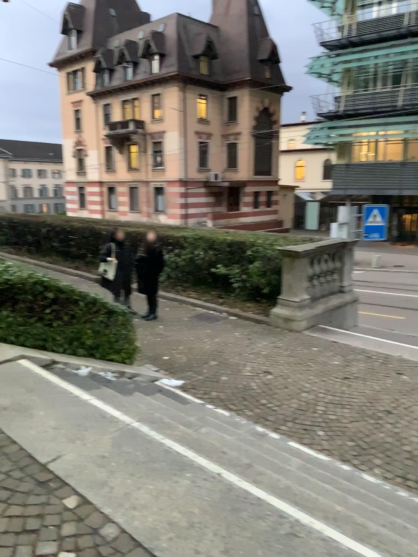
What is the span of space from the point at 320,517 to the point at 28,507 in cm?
147

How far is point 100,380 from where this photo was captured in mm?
4023

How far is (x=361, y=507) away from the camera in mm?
2682

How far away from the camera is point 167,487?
248 centimetres

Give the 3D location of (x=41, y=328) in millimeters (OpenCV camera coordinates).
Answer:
(-1799, 606, 4992)

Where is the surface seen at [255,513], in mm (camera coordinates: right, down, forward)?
(231, 1197, 2297)

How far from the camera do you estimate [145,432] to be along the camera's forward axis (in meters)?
2.98

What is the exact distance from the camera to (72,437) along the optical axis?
2971 mm

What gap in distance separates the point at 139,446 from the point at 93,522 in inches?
26.0

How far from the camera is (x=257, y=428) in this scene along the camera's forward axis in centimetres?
422

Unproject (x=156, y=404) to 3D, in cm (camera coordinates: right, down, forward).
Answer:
(-42, 108, 378)

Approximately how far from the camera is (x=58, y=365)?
427 centimetres

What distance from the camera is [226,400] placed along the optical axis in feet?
16.2

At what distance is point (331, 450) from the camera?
4.22 metres
